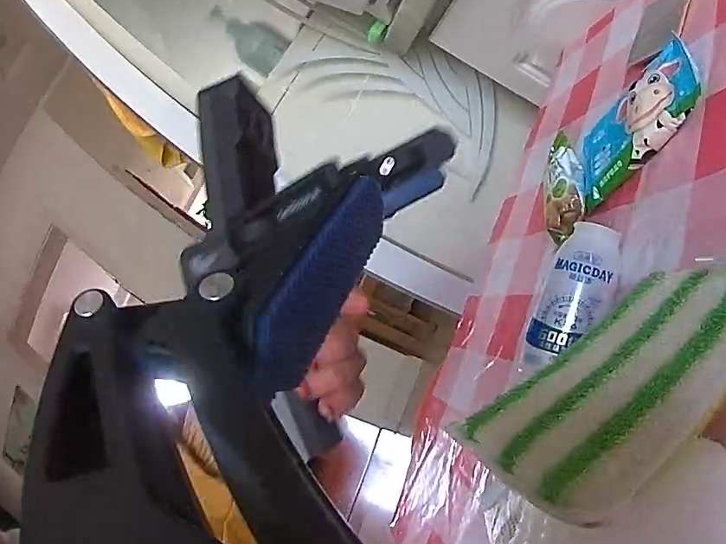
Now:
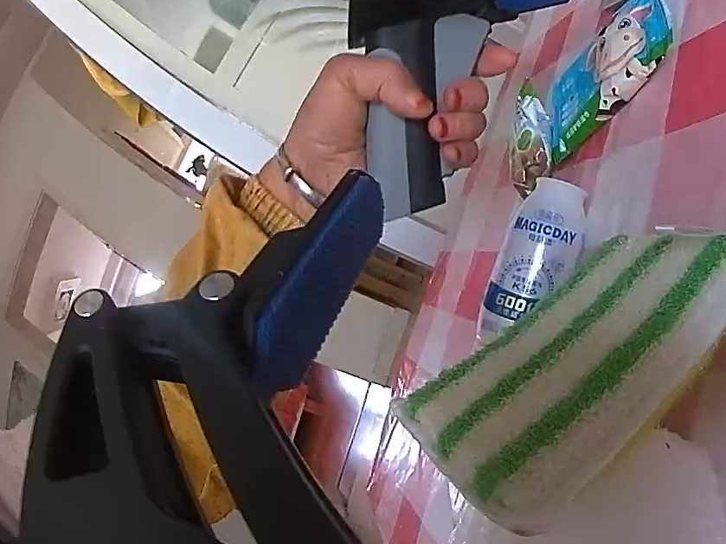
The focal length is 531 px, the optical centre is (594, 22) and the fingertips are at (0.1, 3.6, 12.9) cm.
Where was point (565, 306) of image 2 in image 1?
[612, 333]
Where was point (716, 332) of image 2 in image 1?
out of view
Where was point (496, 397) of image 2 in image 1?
[554, 414]
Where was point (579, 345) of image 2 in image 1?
[629, 365]
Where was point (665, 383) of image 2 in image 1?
[707, 396]
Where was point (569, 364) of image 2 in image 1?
[622, 382]
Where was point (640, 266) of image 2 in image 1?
[680, 295]
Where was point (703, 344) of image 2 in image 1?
out of view
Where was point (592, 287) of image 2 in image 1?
[636, 316]
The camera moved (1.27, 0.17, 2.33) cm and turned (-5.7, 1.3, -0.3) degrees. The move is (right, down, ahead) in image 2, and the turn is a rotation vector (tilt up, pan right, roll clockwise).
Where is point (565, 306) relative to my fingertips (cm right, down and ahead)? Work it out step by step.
In image 1: (612, 333)
Lens distortion: too large to triangulate
Depth by eye ≈ 17.8 cm
Right of the camera ≈ -1.1 cm
Down from the camera ≈ 10.6 cm
From the fingertips = (right, down, depth) − fingertips = (-1.1, 10.6, 17.8) − (0.1, 3.6, 12.9) = (-1.2, 7.0, 4.9) cm
Between the fingers? no
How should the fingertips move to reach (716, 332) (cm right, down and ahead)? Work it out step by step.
In image 1: out of view, so can't triangulate
Depth by eye ≈ 13.7 cm
Right of the camera ≈ 3.7 cm
Down from the camera ≈ 9.3 cm
From the fingertips = (right, down, depth) − fingertips = (3.7, 9.3, 13.7) − (0.1, 3.6, 12.9) = (3.6, 5.7, 0.8) cm
Between the fingers? no
